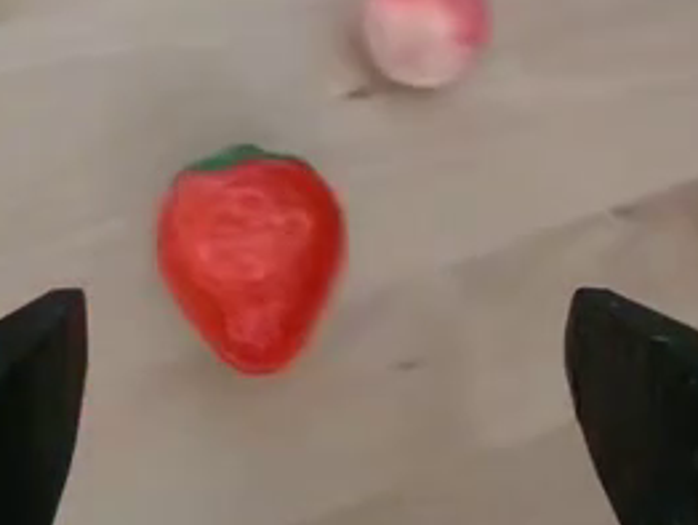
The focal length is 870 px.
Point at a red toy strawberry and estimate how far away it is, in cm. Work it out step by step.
Pixel: (254, 222)
Endpoints: (203, 333), (291, 157)
Size in pixels = √((291 − 203)² + (333 − 157)²) = 197 px
Real size ≈ 4.1 cm
Depth = focal length × real size / size in pixels = 870 × 4.1 / 197 = 18.1 cm
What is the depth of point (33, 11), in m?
0.22
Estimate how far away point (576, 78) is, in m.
0.23
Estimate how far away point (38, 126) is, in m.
0.22
